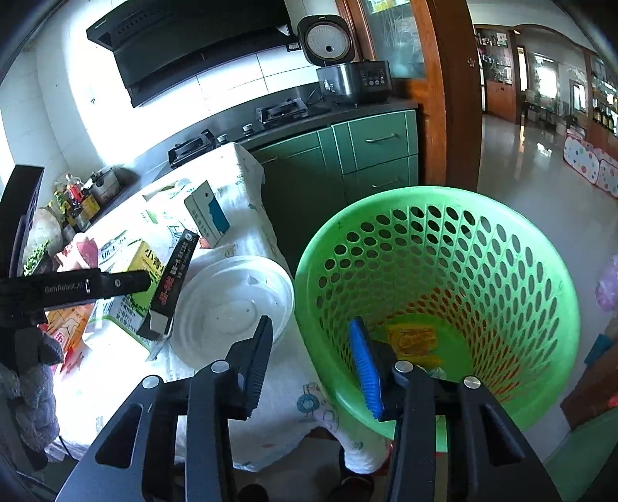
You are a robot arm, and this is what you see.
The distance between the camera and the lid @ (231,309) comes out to 0.170 m.
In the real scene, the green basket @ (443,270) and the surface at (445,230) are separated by 0.067 m, point to point.
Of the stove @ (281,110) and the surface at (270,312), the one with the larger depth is the stove @ (281,110).
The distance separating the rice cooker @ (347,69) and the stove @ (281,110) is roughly 0.340 m.
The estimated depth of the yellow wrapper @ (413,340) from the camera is 0.338 m.
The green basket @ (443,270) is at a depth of 0.306 m.
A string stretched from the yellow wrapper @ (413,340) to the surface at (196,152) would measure 0.993 m.
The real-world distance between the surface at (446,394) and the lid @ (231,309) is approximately 0.151 m.
